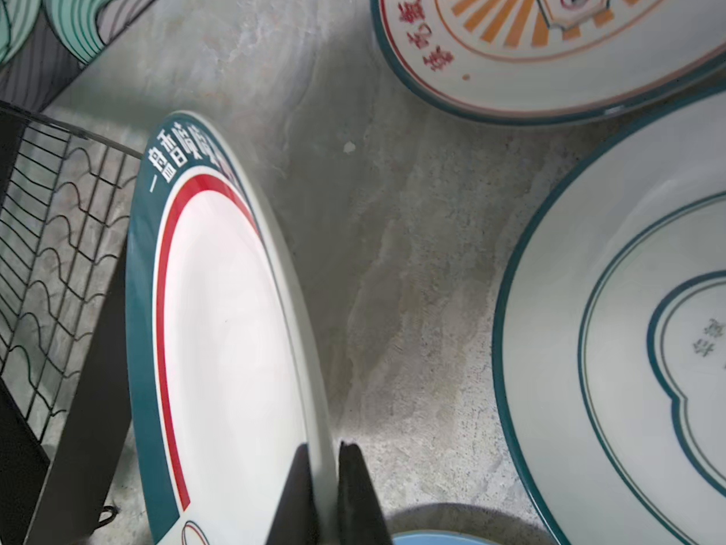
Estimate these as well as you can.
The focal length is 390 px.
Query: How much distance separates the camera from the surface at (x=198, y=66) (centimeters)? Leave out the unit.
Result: 33.3
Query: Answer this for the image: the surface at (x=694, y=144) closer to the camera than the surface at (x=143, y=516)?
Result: Yes
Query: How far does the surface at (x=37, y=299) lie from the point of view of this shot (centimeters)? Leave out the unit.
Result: 39.5
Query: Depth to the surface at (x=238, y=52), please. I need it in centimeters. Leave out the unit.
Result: 30.8
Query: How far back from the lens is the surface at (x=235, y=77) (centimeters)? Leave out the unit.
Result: 30.7
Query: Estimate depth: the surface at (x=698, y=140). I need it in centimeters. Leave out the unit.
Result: 15.6
